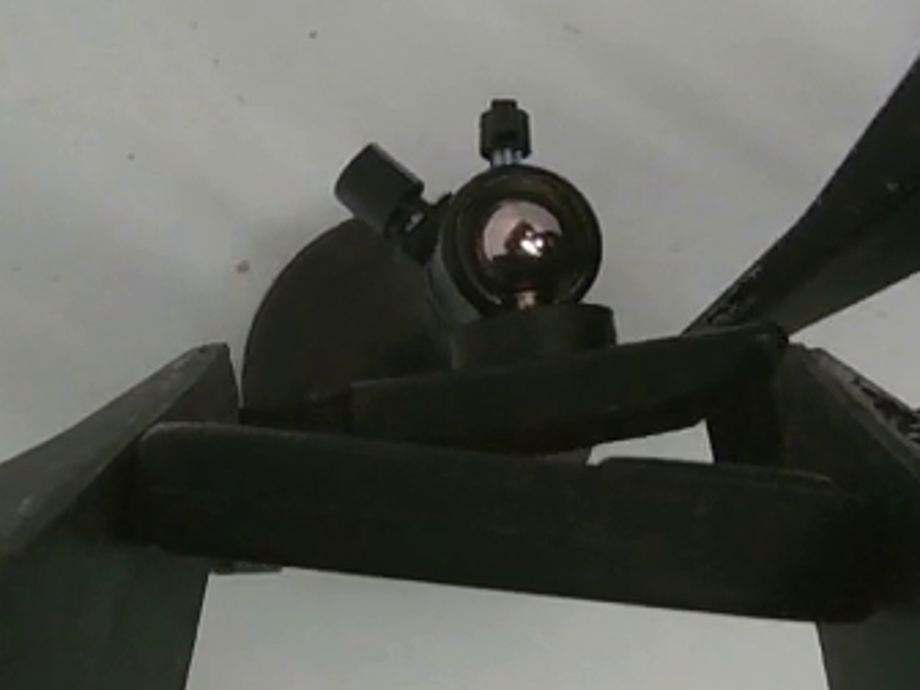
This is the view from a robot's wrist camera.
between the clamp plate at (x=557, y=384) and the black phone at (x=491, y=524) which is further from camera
the clamp plate

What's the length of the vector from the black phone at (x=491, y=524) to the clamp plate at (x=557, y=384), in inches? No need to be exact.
about 2 in

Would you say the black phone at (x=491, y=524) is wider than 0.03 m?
nope

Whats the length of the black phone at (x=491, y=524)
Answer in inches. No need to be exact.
about 3 in

